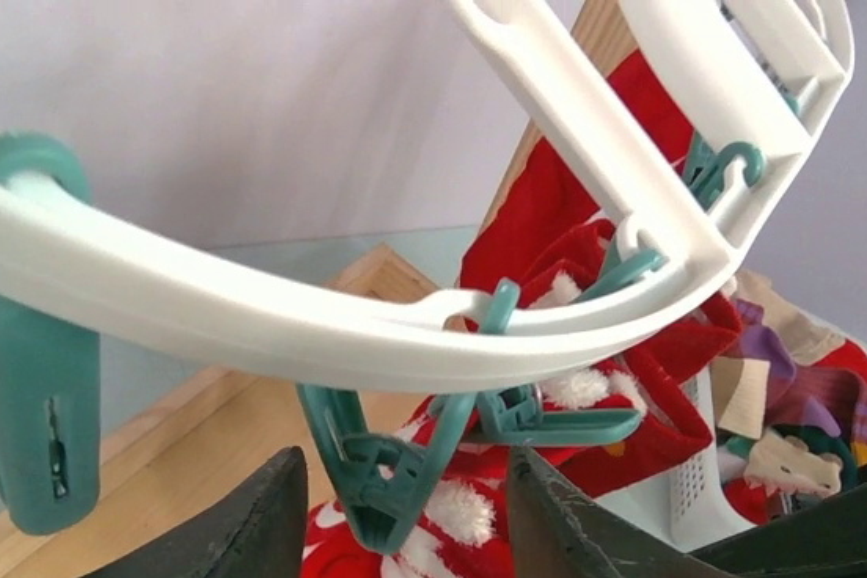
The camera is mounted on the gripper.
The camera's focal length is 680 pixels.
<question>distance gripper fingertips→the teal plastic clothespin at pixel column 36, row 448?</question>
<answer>0.072 m.</answer>
